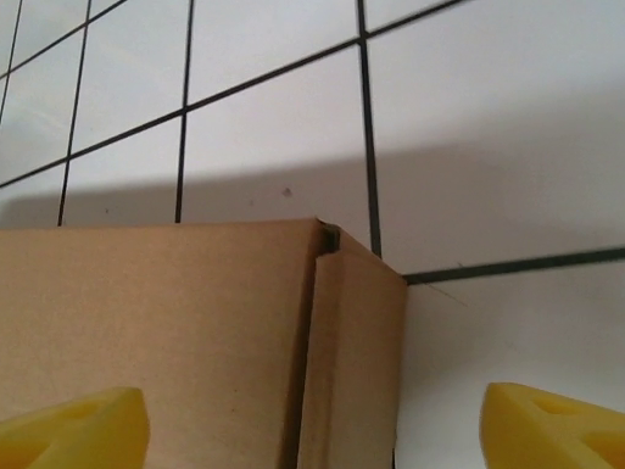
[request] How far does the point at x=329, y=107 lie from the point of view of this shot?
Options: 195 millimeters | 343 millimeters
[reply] 195 millimeters
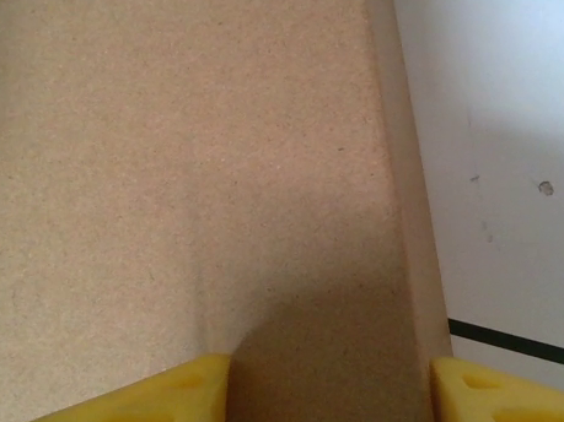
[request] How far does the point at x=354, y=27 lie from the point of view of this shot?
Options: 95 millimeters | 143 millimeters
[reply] 95 millimeters
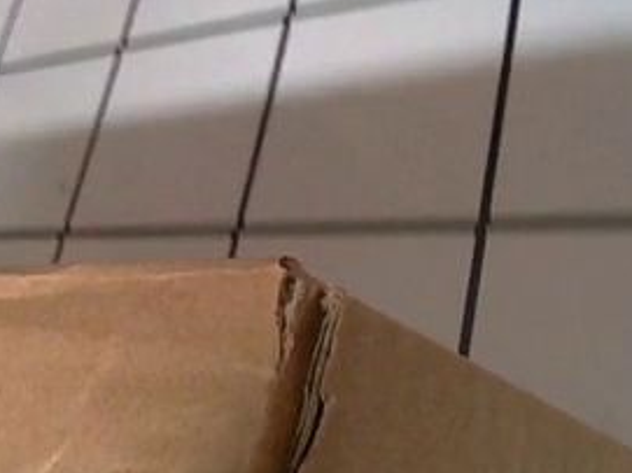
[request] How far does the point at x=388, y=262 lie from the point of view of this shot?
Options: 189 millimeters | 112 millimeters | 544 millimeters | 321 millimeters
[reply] 321 millimeters
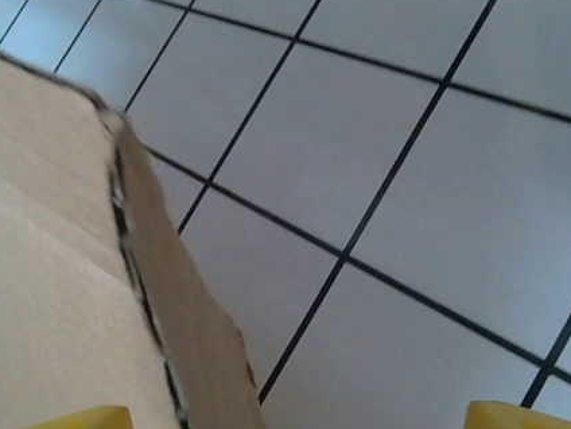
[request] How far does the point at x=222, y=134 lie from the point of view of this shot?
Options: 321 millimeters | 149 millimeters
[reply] 321 millimeters
